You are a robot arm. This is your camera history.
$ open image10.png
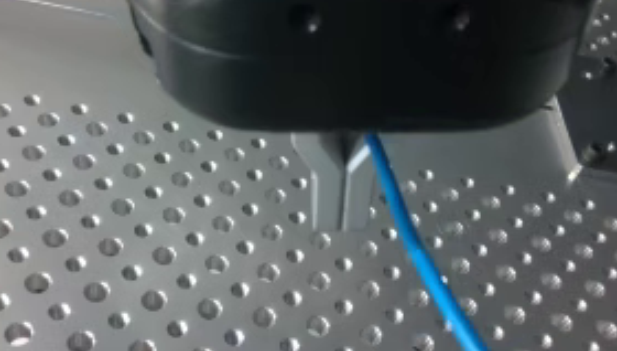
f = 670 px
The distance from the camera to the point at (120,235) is 25.3 centimetres.
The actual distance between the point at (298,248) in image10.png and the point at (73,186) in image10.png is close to 9.3 centimetres.
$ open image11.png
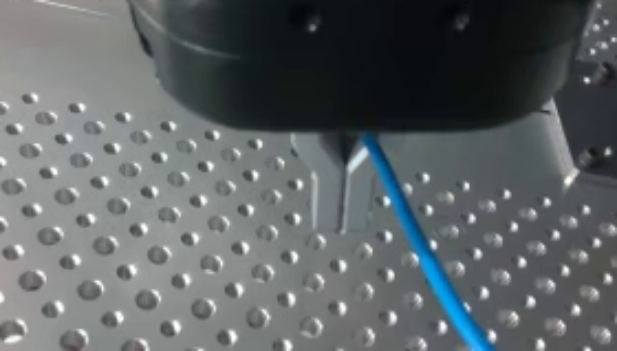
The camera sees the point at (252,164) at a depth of 29.5 centimetres.
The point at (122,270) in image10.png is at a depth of 24.3 centimetres.
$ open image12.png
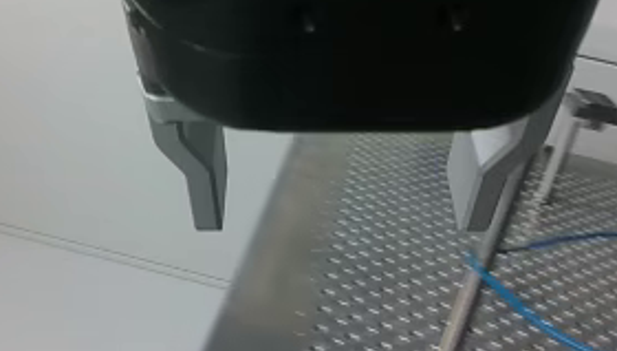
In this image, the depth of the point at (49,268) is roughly 148.9 centimetres.
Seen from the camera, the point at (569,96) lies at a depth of 59.9 centimetres.
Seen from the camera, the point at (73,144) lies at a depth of 143.6 centimetres.
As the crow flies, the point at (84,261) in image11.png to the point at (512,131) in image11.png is 22.5 centimetres.
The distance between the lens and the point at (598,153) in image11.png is 34.3 centimetres.
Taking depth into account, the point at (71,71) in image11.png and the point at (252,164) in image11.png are 9.6 centimetres apart.
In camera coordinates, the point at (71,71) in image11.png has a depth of 30.8 centimetres.
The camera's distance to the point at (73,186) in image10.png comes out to 26.4 centimetres.
